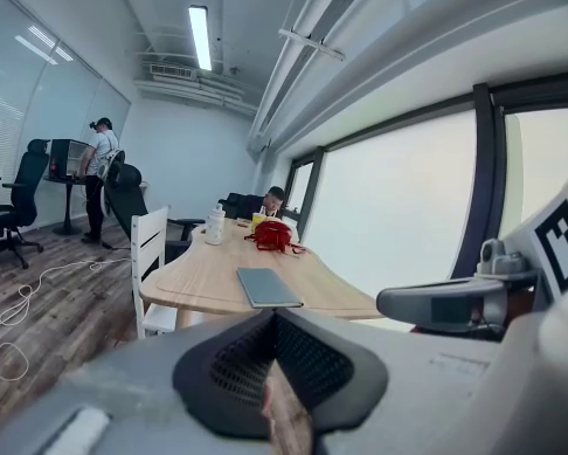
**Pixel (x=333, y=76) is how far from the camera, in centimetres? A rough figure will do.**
Roughly 102 cm from the viewpoint.

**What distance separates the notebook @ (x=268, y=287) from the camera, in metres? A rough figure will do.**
I'd estimate 0.53 m.

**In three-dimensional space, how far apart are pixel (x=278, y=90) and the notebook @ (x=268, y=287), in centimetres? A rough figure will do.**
The distance is about 162 cm.

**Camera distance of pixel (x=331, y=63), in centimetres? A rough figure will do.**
Looks like 88 cm.

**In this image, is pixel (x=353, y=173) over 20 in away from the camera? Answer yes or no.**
yes

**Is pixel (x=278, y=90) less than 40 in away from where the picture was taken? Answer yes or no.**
no

